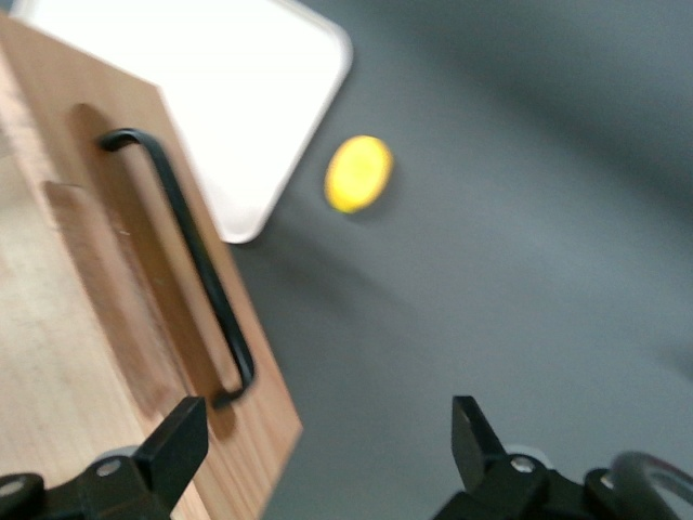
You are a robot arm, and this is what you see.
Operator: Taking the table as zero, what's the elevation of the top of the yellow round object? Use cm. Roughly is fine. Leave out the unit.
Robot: 4
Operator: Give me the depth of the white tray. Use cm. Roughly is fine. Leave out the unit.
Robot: 47
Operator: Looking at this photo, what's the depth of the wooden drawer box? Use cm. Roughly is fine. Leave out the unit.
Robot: 19
